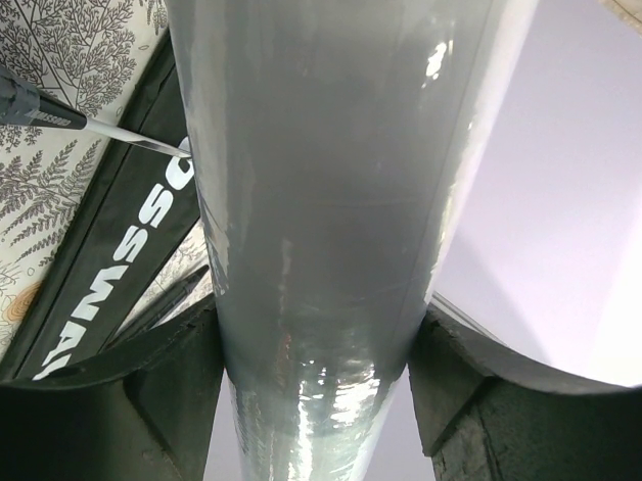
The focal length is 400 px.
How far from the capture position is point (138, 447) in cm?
7.3

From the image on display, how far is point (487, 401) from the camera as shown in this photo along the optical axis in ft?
0.233

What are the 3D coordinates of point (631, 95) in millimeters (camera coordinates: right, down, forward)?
(387, -181, 494)

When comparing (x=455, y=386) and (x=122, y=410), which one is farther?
(x=455, y=386)

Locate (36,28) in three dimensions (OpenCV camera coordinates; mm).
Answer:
(-124, -92, 172)

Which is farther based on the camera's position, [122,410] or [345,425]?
[345,425]

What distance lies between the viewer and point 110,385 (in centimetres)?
6.3

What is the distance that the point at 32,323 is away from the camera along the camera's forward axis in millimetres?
293

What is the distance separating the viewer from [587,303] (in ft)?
2.614

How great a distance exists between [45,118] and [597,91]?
23.75 inches

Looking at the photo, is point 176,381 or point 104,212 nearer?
point 176,381

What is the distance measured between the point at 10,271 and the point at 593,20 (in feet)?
2.053

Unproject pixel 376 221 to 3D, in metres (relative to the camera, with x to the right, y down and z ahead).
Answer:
(0.010, -0.004, 0.073)

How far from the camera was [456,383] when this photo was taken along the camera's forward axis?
0.087 metres

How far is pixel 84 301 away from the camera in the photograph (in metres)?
0.345

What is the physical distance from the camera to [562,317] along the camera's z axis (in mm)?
870

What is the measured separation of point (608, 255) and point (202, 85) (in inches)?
31.73

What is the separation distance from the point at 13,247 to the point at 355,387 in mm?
243

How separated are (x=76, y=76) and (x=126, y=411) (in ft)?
0.655

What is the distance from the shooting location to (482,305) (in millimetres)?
1026

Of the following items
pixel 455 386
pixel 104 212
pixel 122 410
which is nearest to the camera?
pixel 122 410

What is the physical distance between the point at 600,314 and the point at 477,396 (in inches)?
35.70

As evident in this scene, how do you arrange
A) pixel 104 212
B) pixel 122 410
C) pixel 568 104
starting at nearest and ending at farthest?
pixel 122 410 < pixel 104 212 < pixel 568 104
